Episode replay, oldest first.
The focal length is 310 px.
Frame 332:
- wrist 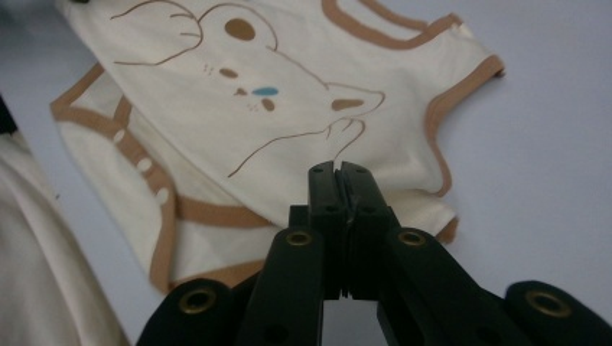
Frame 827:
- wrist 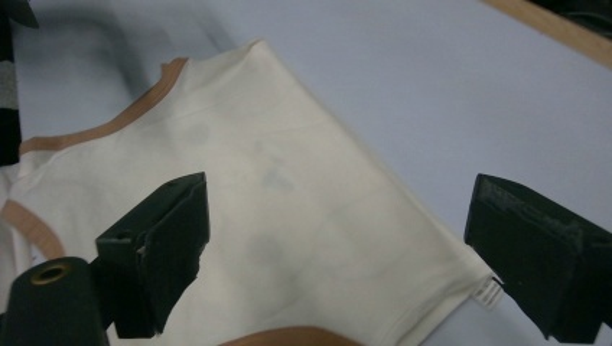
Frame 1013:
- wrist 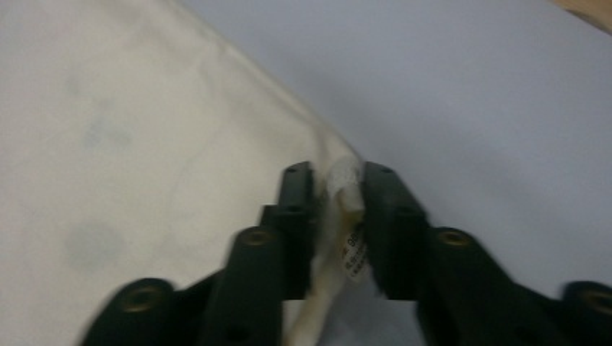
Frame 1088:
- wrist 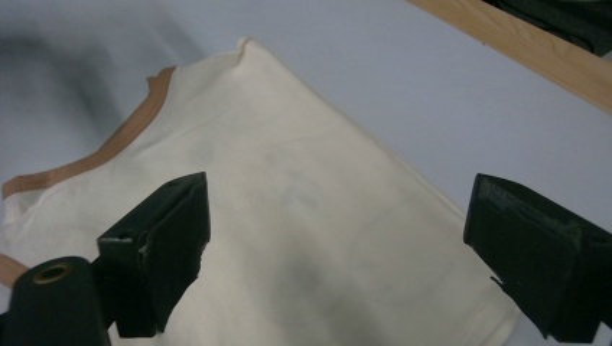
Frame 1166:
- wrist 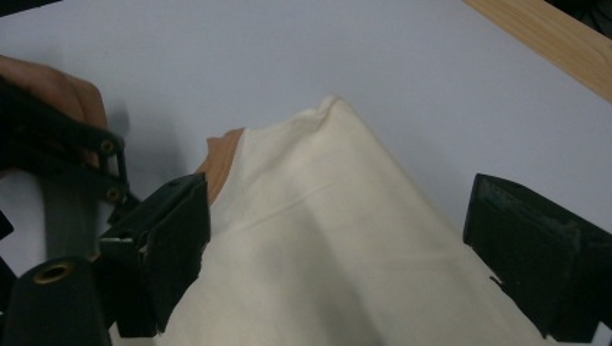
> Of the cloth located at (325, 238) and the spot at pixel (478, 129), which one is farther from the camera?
spot at pixel (478, 129)
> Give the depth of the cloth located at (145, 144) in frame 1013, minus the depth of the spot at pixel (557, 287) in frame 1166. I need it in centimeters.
8.0
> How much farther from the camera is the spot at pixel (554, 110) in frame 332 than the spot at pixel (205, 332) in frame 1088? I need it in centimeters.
4.8
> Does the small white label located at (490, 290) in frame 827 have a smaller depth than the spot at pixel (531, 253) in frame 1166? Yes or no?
No
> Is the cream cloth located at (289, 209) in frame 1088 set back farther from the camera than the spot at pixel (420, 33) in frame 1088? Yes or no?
No
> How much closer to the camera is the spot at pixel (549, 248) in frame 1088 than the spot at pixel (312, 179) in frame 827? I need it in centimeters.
15.8
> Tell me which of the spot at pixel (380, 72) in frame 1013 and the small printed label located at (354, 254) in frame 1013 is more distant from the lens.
spot at pixel (380, 72) in frame 1013
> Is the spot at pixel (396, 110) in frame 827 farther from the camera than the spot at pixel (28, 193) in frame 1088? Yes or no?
Yes
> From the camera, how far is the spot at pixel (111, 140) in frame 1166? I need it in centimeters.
14.7
